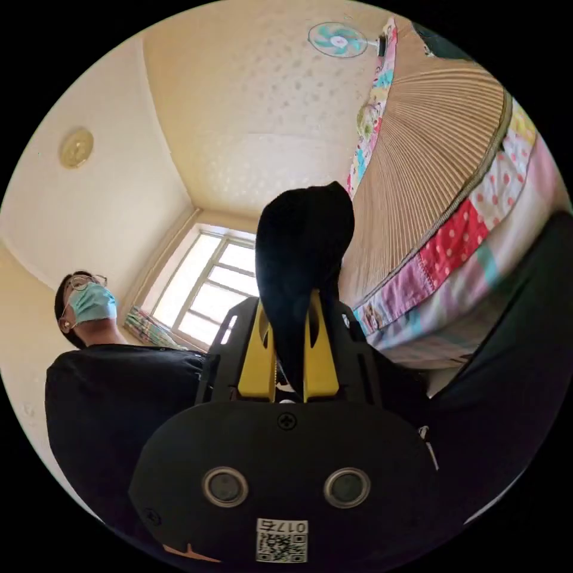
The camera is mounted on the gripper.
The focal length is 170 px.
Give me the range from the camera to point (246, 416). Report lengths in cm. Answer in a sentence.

Seen from the camera, point (246, 416) lies at a depth of 4.5cm.

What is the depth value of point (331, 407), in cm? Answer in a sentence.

Measured from the camera, point (331, 407) is 4.7cm away.

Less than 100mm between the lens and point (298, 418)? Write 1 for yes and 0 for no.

1

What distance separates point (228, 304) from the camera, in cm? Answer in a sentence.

The depth of point (228, 304) is 245.5cm.

